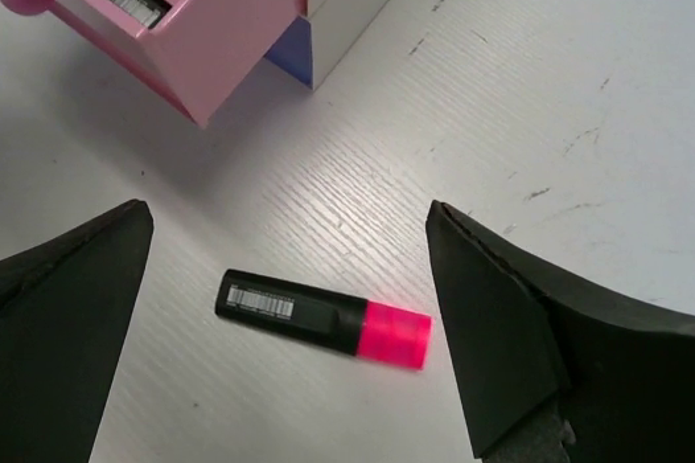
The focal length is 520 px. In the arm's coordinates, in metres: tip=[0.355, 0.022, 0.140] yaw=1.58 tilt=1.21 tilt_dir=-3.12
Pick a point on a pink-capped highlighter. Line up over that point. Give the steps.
Pink-capped highlighter: pixel (323, 315)
Where the gripper would land: (301, 266)
Offset right in the image ≈ 0.012 m
Offset up in the image ≈ -0.025 m
Image right, in the arm's axes = (cos(yaw), sin(yaw)) = (cos(1.58), sin(1.58)) = (-0.009, 1.000)
Image up, in the arm's axes = (-sin(yaw), cos(yaw)) = (-1.000, -0.009)
Move = offset right × image right + offset up × image up = 0.012 × (-0.009, 1.000) + (-0.025) × (-1.000, -0.009) = (0.025, 0.012) m
New position = tip + move = (0.355, 0.022) + (0.025, 0.012) = (0.380, 0.034) m
Length of the move = √(0.025² + 0.012²) = 0.028 m
Already lined up (within 0.02 m)? 0.028 ≥ 0.02, so no
